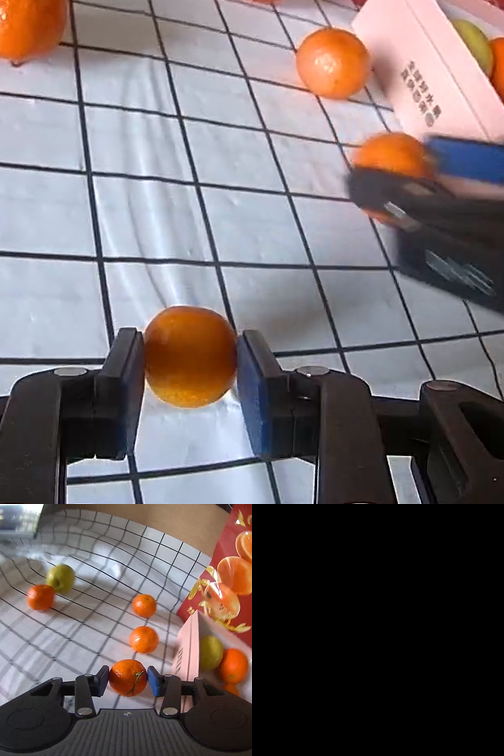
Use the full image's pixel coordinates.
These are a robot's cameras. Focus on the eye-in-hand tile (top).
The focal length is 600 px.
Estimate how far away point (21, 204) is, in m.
0.210
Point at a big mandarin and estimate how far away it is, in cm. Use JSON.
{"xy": [11, 8], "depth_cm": 21.9}
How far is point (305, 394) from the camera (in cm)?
10.3
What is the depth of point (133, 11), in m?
0.313
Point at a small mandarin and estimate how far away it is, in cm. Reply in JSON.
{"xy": [188, 355], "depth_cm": 14.1}
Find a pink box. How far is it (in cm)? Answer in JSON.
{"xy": [422, 58], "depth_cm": 34.0}
